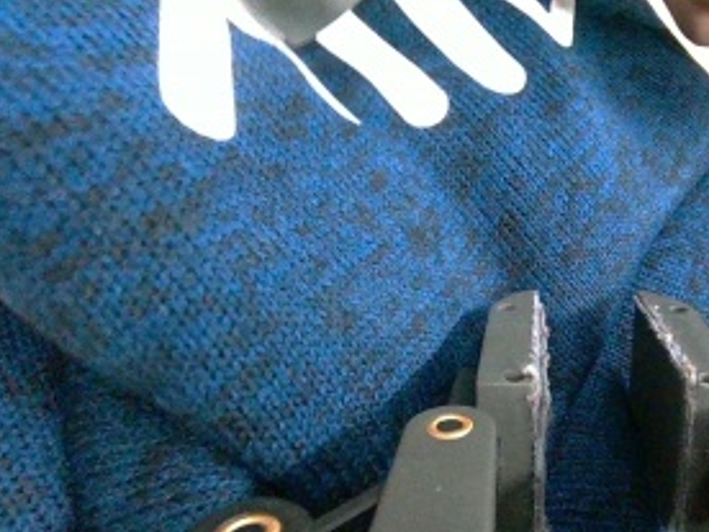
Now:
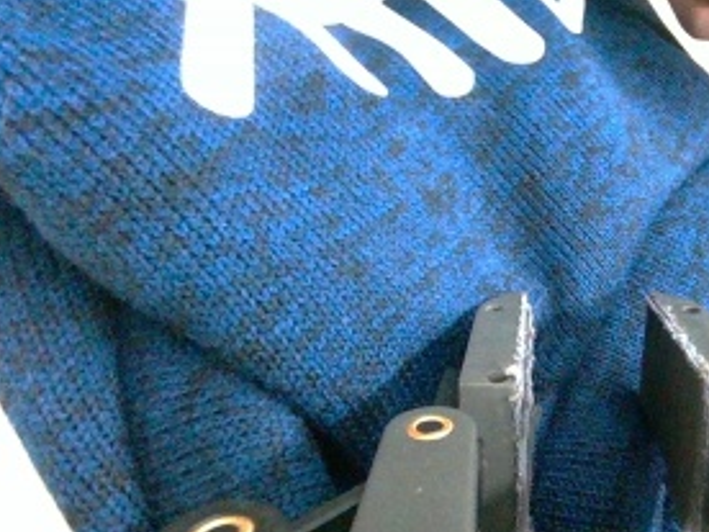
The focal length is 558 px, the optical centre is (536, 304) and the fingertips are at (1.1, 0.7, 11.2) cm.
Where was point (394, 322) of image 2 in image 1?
[384, 377]
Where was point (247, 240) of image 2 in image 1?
[234, 291]
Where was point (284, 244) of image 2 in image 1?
[272, 294]
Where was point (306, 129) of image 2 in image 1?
[289, 159]
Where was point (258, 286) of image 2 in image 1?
[243, 346]
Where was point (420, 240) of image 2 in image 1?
[405, 282]
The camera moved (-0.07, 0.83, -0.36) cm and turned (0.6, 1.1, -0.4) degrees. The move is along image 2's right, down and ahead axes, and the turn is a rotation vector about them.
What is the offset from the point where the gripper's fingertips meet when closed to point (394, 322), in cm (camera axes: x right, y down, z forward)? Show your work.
Match in image 1: (384, 377)
Lens distortion: small
Corrected for the turn = (384, 377) rotated by (-0.6, -1.1, 0.4) degrees = (372, 382)
Parallax in y = 382 - 322 = 60 px
Pixels from centre = 382 - 304 = 78 px
Depth = (focal length × move down - pixels from centre × move ahead) / parallax = (558 × 0.83 - 78 × (-0.36)) / 60 = (463.14 - (-28.08)) / 60 = 491.22 / 60 = 8.2 cm
Right of the camera = (x - centre x) × depth / focal length = (394 - 536) × 8.2 / 558 = -2.1 cm
Down from the camera = (y - centre y) × depth / focal length = (322 - 304) × 8.2 / 558 = 0.3 cm
From the fingertips = (right, down, depth) - fingertips = (-2.1, 0.3, 8.2) - (1.1, 0.7, 11.2) = (-3.2, -0.4, -3.0) cm
Would closing now pinch that exact spot? maybe
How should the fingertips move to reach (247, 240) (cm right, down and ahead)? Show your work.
Match in image 1: (234, 291)
Lens distortion: small
Corrected for the turn = (234, 291) rotated by (-0.6, -1.1, 0.4) degrees = (220, 295)
Parallax in y = 295 - 240 = 55 px
Pixels from centre = 295 - 304 = -9 px
Depth = (focal length × move down - pixels from centre × move ahead) / parallax = (558 × 0.83 - (-9) × (-0.36)) / 55 = (463.14 - 3.24) / 55 = 459.9 / 55 = 8.4 cm
Right of the camera = (x - centre x) × depth / focal length = (247 - 536) × 8.4 / 558 = -4.4 cm
Down from the camera = (y - centre y) × depth / focal length = (240 - 304) × 8.4 / 558 = -1.0 cm
From the fingertips = (right, down, depth) - fingertips = (-4.4, -1.0, 8.4) - (1.1, 0.7, 11.2) = (-5.5, -1.7, -2.8) cm
Would closing now pinch that exact spot? no
